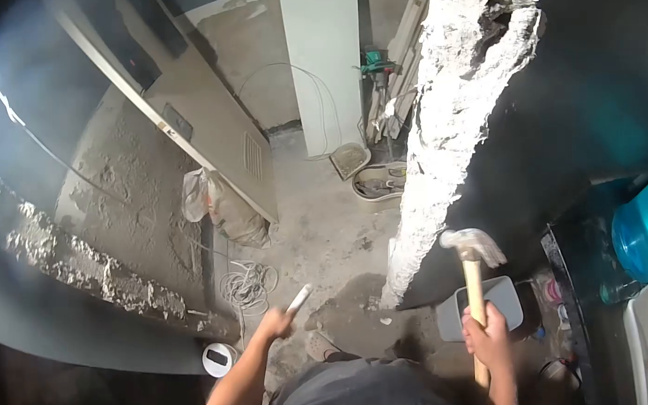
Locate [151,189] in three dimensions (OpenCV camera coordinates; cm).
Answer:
(-85.8, -8.5, 122.7)

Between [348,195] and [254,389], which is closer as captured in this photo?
[254,389]

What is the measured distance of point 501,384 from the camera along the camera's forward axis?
0.32 meters

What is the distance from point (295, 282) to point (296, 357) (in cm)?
46.0

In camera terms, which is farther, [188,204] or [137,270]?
[188,204]

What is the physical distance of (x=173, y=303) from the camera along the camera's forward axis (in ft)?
3.10

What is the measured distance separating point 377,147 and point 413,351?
144.1 cm

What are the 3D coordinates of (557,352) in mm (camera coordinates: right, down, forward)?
(1237, 791, 980)

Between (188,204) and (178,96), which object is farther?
(188,204)

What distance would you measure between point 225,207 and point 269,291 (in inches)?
23.02

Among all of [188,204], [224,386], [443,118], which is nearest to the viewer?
[443,118]

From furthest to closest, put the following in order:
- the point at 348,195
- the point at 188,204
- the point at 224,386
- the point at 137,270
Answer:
the point at 348,195 > the point at 188,204 > the point at 137,270 > the point at 224,386

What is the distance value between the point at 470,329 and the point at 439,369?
3.583ft

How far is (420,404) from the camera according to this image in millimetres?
269

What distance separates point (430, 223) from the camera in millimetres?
537

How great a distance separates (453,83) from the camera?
0.29 meters

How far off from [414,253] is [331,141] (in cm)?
136.7

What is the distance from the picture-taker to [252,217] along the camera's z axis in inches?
63.73

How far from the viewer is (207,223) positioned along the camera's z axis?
1863mm

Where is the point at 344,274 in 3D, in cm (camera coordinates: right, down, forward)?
(11.2, 40.1, 156.8)

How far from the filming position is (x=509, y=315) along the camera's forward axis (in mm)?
907

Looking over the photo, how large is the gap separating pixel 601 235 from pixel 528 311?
91.6 cm

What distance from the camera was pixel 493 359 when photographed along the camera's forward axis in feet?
1.10
